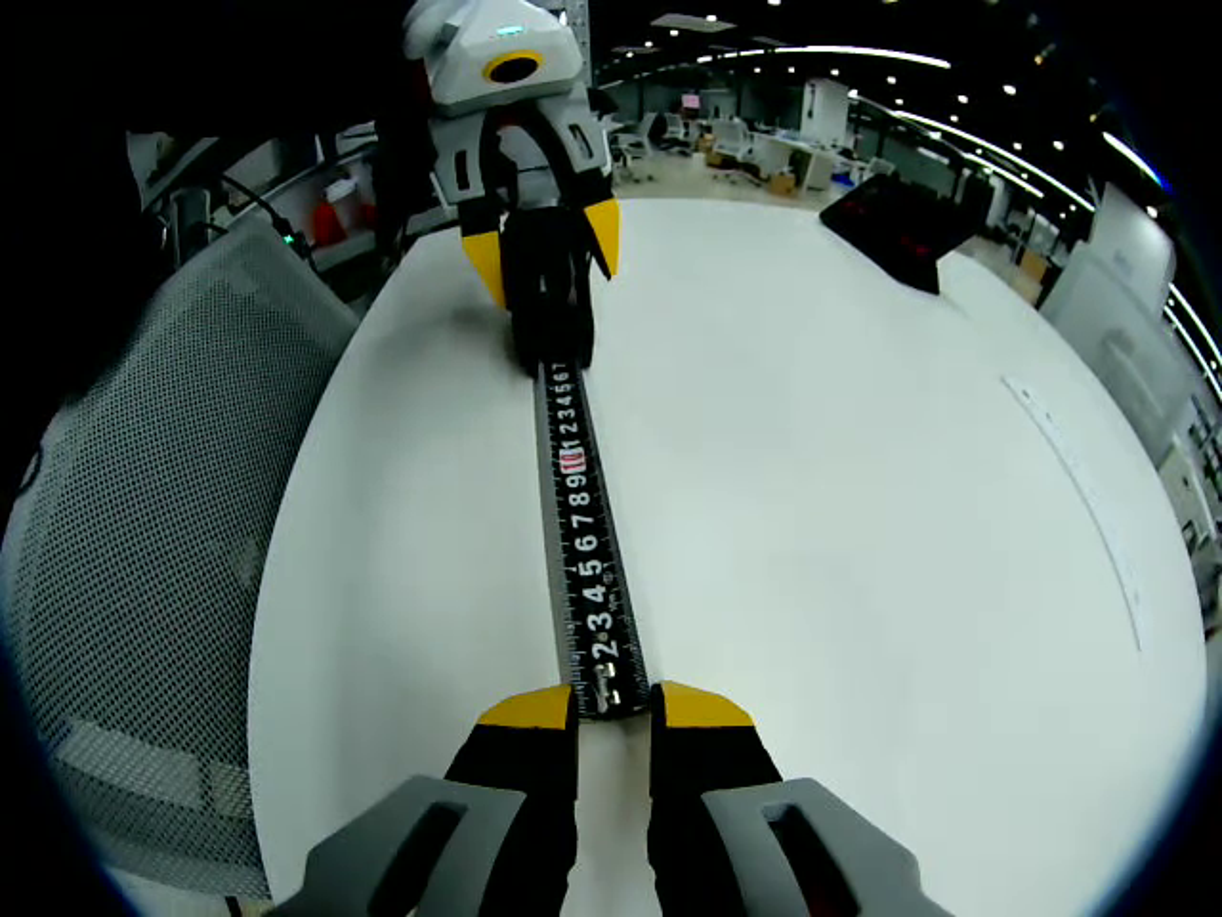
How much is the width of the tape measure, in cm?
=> 2.7
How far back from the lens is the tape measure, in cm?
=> 13.5
